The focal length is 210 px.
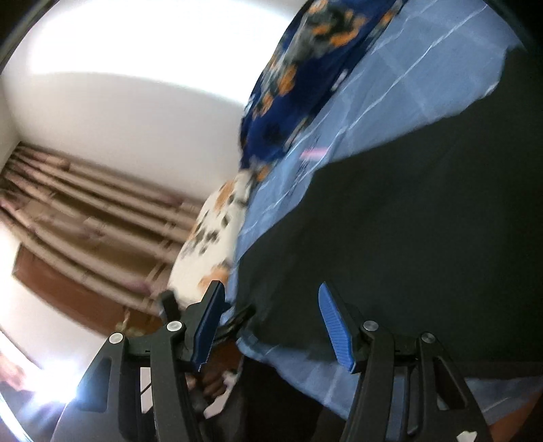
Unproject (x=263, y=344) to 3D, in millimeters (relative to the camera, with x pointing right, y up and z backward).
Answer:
(-10, -169, -278)

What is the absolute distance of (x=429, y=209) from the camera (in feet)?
0.39

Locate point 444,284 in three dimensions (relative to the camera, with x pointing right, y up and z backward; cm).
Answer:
(11.2, -3.4, -9.6)

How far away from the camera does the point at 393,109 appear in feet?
0.61

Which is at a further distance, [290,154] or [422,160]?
[290,154]

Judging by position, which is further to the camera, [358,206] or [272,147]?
[272,147]

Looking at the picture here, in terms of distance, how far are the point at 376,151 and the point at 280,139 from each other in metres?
0.37

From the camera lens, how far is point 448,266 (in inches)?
3.82

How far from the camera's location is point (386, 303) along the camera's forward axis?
0.14 metres

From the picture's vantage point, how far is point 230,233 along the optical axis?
76.9 centimetres

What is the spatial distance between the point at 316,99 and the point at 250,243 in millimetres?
419

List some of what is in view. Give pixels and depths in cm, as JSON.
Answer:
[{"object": "pants", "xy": [424, 238], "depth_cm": 12.0}]

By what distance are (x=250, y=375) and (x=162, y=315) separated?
0.587 ft

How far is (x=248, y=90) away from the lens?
1.907 ft

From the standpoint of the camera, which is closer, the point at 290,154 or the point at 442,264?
the point at 442,264

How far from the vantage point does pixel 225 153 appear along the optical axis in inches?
34.28

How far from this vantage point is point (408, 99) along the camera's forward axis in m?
0.16

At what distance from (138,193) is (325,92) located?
1.17 metres
